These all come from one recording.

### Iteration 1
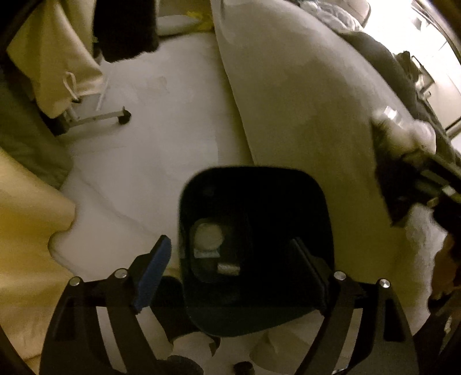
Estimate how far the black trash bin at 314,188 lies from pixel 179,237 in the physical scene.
roughly 208 millimeters
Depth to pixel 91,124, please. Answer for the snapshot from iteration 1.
roughly 468 millimeters

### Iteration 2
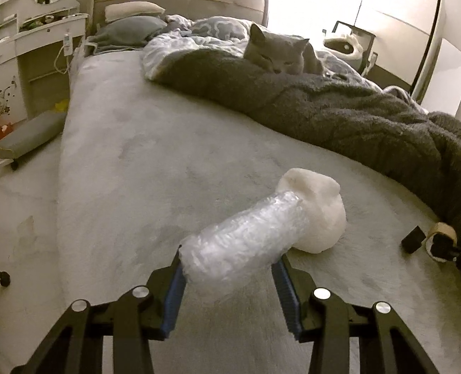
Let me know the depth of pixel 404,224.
roughly 209 millimeters
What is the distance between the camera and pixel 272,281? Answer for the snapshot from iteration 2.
roughly 141 millimeters
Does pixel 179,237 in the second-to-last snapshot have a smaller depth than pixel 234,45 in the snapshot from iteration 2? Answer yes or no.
yes

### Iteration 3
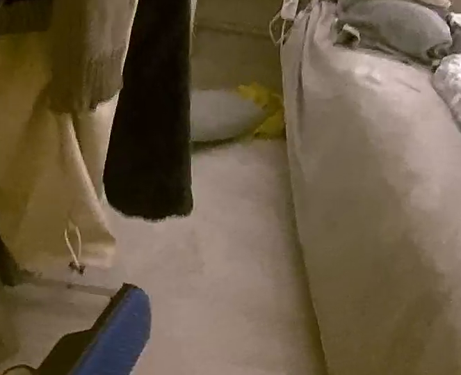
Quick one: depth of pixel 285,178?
roughly 1349 millimeters
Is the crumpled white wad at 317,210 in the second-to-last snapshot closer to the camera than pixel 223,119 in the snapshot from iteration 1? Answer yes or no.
yes
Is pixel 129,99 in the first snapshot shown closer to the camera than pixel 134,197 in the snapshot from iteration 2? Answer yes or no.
no

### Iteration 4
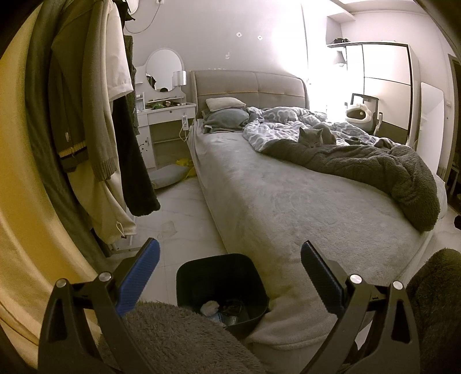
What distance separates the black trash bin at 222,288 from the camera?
roughly 563 millimeters
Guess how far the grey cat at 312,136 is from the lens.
roughly 648 millimeters
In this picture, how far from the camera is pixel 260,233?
roughly 416 millimeters
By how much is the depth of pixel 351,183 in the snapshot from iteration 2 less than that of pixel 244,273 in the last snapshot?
260 millimeters
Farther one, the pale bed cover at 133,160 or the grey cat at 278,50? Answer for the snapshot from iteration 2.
the grey cat
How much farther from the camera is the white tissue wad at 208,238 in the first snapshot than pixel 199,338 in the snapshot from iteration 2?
324 millimeters
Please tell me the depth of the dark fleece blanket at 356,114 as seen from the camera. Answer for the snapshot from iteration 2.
roughly 290 millimeters
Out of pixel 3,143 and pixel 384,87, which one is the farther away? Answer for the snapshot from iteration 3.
pixel 384,87
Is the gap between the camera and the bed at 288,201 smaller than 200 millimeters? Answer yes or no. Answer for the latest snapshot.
no
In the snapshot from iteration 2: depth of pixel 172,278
roughly 80 millimeters
